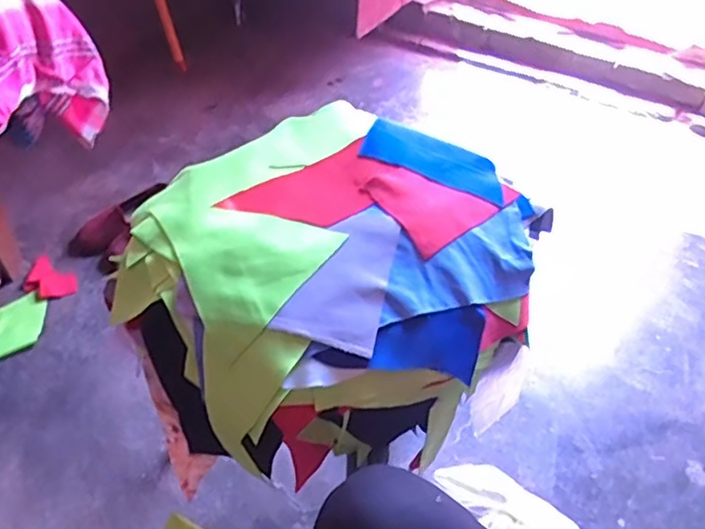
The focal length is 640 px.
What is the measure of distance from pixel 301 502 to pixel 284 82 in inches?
43.75

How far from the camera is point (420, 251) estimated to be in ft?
1.81

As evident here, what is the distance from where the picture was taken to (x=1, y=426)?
36.52 inches

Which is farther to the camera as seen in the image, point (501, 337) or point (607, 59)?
point (607, 59)

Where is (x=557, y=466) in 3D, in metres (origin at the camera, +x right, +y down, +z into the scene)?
(0.307, 0.304, 0.954)

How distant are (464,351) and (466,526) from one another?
158mm

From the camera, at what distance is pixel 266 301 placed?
19.86 inches

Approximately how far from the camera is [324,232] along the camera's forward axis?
548mm

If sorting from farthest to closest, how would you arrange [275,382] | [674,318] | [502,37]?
[502,37]
[674,318]
[275,382]

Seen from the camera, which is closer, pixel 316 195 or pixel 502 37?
pixel 316 195

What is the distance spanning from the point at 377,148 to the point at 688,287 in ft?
2.97

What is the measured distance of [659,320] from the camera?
117.0cm

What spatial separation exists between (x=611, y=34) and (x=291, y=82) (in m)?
0.95

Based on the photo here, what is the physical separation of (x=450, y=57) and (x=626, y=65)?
0.50m

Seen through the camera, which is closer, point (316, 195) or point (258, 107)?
point (316, 195)

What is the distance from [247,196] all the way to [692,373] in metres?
0.90

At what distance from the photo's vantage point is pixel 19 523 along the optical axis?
817mm

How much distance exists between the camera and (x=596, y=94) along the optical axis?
5.863 ft

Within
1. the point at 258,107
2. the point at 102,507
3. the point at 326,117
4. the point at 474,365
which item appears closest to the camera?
the point at 474,365

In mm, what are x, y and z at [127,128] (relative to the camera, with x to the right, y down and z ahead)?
(-492, -297, 1391)

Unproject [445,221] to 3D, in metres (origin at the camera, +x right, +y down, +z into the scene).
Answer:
(0.084, -0.039, 0.574)

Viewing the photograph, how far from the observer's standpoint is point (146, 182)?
4.619 ft

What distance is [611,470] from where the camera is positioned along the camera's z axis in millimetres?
953
